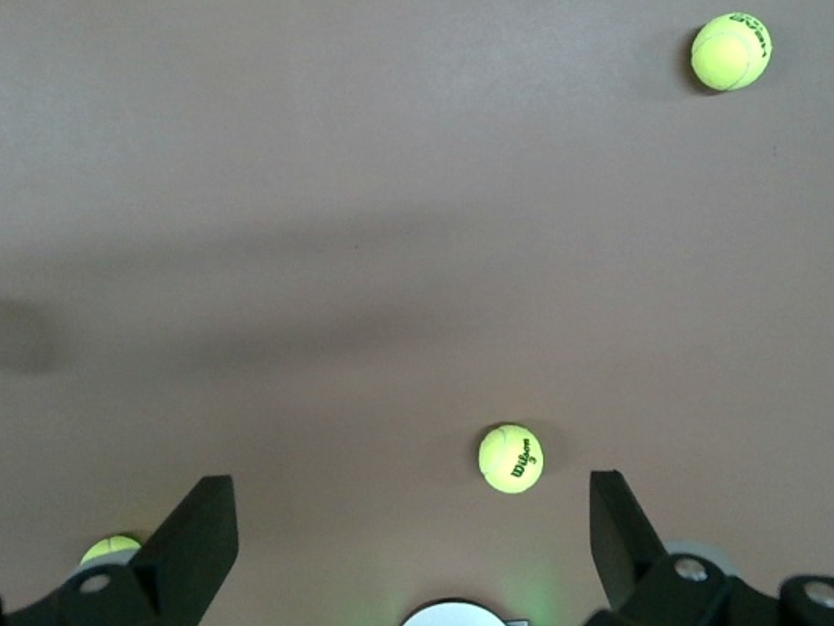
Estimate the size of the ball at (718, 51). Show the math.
Actual size ~ 6.6 cm
Edge pixels: (691, 51), (770, 51)
Size in the image = 770 - 691 = 79 px
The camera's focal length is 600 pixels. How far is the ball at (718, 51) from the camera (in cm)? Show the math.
Distance = focal length * actual size / size in the image = 600 * 6.6 / 79 = 50.1 cm
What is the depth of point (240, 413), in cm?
65.7
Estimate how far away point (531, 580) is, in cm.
70.8
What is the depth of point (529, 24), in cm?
56.7
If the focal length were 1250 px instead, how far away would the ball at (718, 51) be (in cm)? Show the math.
Distance = focal length * actual size / size in the image = 1250 * 6.6 / 79 = 104.4 cm
